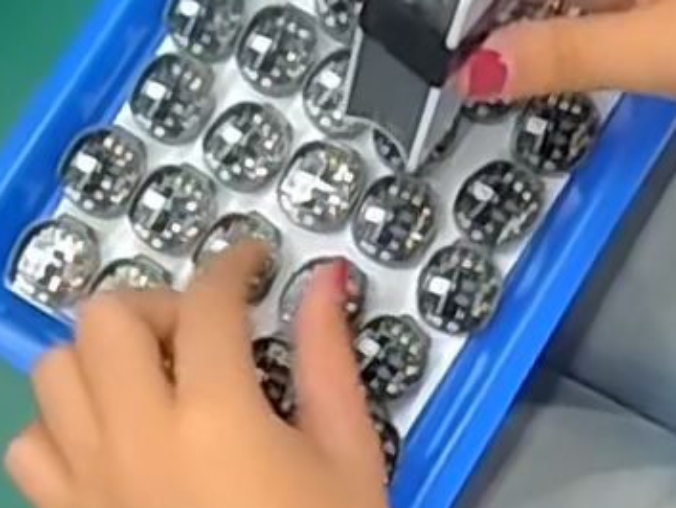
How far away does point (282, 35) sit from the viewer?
394mm

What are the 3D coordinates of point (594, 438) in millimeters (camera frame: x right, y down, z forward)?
(110, 79, 532)

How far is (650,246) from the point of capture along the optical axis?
504mm

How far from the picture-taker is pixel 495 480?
20.31 inches

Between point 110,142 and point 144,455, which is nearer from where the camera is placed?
point 144,455

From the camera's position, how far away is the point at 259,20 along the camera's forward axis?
395 millimetres

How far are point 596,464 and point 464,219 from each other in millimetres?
177

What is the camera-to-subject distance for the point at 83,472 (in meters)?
0.308

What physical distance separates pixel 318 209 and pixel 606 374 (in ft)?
0.700

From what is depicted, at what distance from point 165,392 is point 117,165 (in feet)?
0.352

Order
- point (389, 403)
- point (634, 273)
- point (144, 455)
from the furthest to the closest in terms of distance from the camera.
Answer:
point (634, 273), point (389, 403), point (144, 455)

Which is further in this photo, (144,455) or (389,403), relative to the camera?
(389,403)

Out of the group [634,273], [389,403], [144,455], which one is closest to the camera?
[144,455]

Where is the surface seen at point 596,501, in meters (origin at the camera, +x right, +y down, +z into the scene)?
(0.105, 0.101, 0.509)

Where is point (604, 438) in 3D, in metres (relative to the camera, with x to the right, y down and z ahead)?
(0.114, 0.079, 0.534)

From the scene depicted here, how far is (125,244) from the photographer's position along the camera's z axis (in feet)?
1.270

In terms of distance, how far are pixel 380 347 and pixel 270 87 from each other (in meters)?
0.091

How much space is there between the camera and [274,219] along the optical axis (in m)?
0.390

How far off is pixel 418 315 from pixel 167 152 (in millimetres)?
96

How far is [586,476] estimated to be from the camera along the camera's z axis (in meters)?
0.515

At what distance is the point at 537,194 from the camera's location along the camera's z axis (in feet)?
1.279

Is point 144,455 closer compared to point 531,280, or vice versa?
point 144,455
